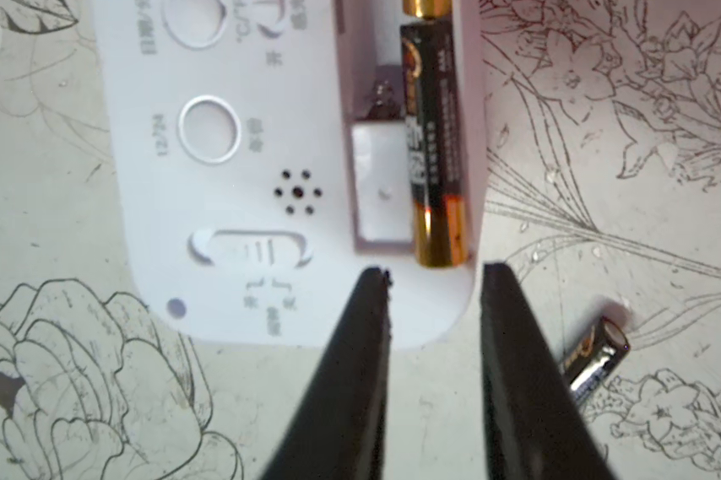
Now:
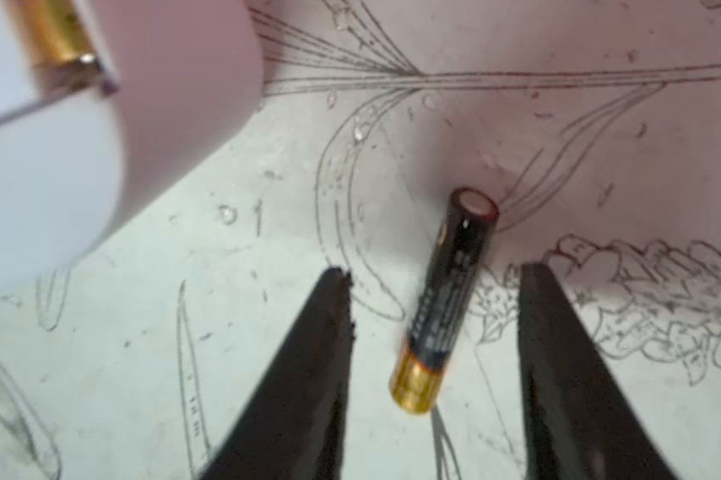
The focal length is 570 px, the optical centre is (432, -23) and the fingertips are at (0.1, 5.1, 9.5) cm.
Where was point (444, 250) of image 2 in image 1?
[581, 356]
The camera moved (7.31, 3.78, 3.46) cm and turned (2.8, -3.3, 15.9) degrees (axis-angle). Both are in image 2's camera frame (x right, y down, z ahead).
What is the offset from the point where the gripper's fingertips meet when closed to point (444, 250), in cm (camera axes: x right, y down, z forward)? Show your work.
Same point in image 1: (581, 356)
Lens distortion: small
Without the rotation = (581, 356) rotated by (-2.8, 3.3, -15.9) degrees = (730, 342)
Disparity in x = 730 - 444 = 286 px
Pixels from centre = 730 - 432 = 298 px
Depth = (focal length * move right - pixels from centre * move ahead) / disparity = (570 * 7.31 - 298 * 3.46) / 286 = (4166.7 - 1031.08) / 286 = 3135.62 / 286 = 11.0 cm
Right of the camera ~ 0.2 cm
Down from the camera ~ 4.9 cm
From the fingertips = (right, down, depth) - fingertips = (0.2, 4.9, 11.0) - (0.1, 5.1, 9.5) = (0.1, -0.2, 1.5) cm
Between the fingers? maybe
